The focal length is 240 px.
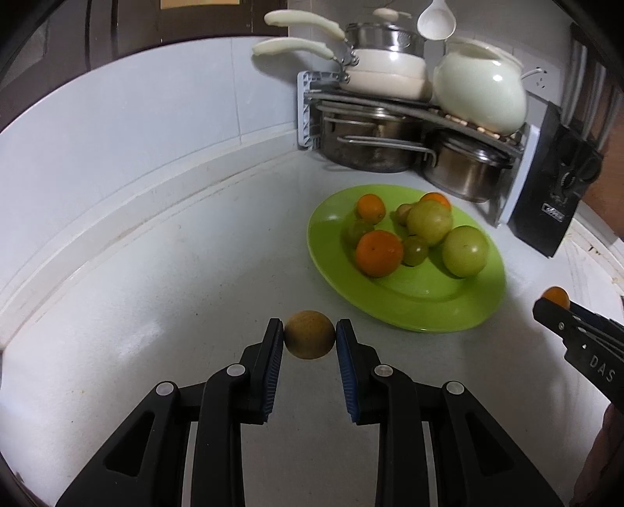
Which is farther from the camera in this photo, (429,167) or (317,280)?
(429,167)

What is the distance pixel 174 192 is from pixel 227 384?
33.5 cm

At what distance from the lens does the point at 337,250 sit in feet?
0.727

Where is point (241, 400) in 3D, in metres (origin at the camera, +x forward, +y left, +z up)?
(0.065, 0.022, -0.043)

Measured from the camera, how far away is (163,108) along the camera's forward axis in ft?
0.772

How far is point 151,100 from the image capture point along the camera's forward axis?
21.4 centimetres

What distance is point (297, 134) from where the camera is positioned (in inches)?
17.14

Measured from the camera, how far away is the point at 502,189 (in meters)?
0.325

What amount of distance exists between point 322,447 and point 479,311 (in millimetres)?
163

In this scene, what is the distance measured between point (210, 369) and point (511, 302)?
11.59 inches

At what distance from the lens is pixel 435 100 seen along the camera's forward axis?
0.972 ft

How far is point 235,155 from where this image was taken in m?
0.360

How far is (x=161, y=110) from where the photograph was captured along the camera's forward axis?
0.235 metres

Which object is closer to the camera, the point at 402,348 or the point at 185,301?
the point at 402,348

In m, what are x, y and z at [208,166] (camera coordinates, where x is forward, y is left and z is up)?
(0.332, 0.160, 0.155)

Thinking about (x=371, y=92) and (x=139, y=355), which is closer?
(x=139, y=355)

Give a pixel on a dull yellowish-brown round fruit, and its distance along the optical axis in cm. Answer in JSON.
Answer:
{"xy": [309, 334], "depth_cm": 11.3}

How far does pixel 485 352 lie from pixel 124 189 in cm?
46.0
